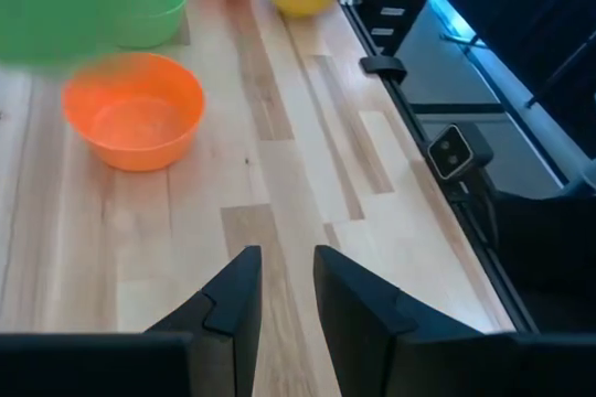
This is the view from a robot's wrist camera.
In the left-right direction, the green mini bowl at (x=150, y=25) is displaced from the claw by 5.0 inches left.
In this camera frame, the fingers aim at the green mini bowl at (x=150, y=25) once they move up.
Projected onto the approach axis, the distance from the fingertips to the green mini bowl at (x=150, y=25) comes to 12.9 inches.
